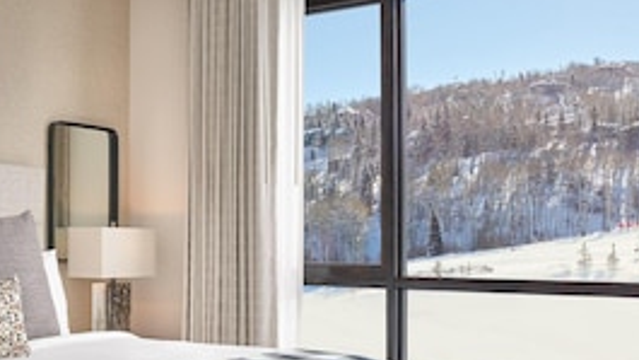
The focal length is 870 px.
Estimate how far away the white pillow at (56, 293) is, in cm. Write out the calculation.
Endpoints: (47, 249), (67, 335)
True span ≈ 39.5 cm
Span in the image = sqrt((67 - 47)^2 + (335 - 249)^2) = 88 px
Distance from the camera = focal length * true span / span in the image = 870 * 39.5 / 88 = 390.5 cm
